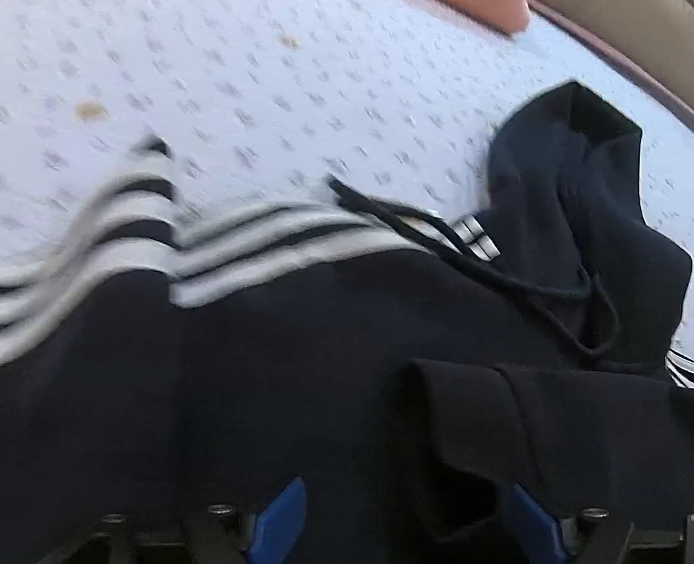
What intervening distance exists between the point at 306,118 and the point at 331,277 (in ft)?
0.551

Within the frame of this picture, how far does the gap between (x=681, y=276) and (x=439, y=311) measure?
0.730 feet

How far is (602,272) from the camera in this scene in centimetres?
33.0

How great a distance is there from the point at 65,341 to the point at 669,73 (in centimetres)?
168.7

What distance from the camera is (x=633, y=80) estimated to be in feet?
3.956

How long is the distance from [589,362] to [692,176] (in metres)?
0.872

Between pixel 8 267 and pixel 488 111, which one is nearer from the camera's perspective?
pixel 8 267

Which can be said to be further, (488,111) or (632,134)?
(488,111)

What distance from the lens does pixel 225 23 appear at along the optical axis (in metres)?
0.417

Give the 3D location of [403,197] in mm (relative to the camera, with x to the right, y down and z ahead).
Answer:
(38, -58, 338)

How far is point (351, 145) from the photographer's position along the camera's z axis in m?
0.354

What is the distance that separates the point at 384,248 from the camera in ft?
0.838

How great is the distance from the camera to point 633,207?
1.346ft

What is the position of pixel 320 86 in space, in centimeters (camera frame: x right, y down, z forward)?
(-2.6, -16.5, 39.6)

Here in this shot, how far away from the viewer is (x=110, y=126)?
0.277 metres

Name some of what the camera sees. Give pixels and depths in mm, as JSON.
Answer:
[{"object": "white dotted bedsheet", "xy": [210, 64], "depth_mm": 358}, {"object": "navy striped-sleeve hoodie", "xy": [276, 376], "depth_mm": 199}]

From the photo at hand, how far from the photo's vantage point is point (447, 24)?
69.5 cm

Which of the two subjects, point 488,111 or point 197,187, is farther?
point 488,111
